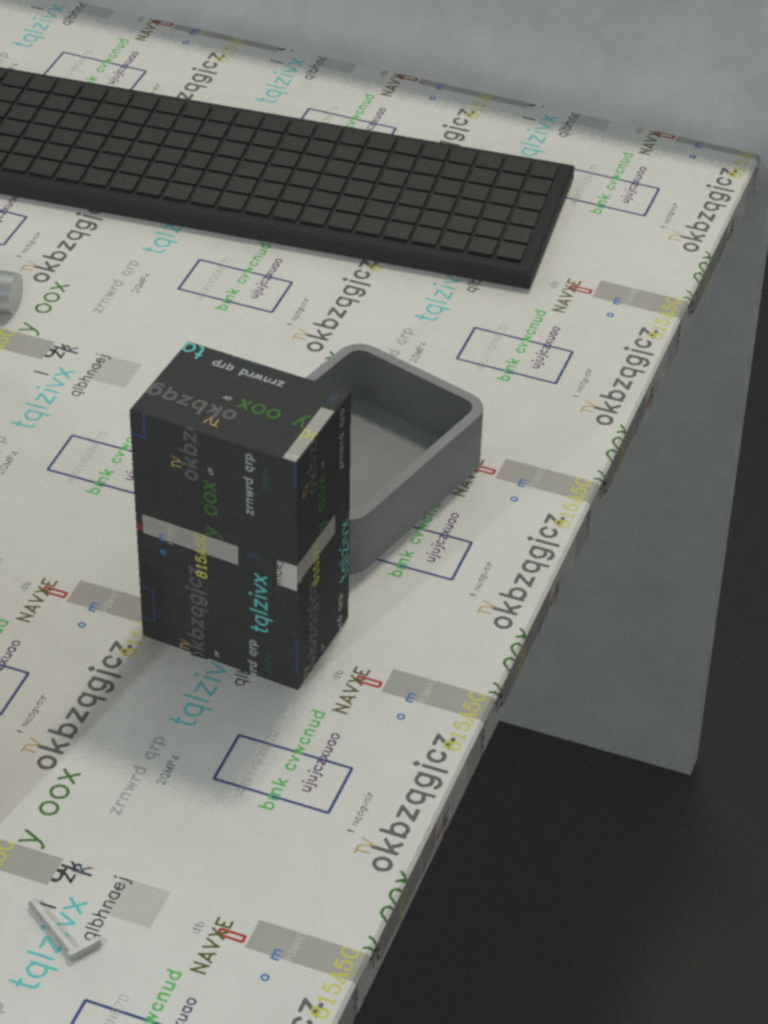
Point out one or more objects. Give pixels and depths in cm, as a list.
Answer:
- box (242, 512): 142.0 cm

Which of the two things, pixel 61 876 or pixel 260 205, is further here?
pixel 260 205

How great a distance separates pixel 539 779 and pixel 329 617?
2.710 feet

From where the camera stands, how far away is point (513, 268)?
1.76m

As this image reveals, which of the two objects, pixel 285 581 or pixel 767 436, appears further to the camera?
pixel 767 436

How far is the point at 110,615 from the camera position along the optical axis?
153.2 centimetres

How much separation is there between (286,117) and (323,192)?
0.317 feet

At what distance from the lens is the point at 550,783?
2.29 m

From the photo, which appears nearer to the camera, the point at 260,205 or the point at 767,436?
the point at 260,205

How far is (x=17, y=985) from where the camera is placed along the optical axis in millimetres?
1337

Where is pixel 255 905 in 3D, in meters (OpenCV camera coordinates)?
(-0.065, 0.200, 1.377)

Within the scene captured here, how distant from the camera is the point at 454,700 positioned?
148.7 centimetres

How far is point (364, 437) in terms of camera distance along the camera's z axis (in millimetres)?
1646

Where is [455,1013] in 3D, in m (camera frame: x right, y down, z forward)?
(0.056, 0.390, 2.111)

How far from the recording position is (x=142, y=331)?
172.4 cm

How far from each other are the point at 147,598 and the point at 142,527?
0.05 meters

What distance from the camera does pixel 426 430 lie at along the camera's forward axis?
5.416ft

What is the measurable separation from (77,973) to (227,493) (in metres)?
0.26
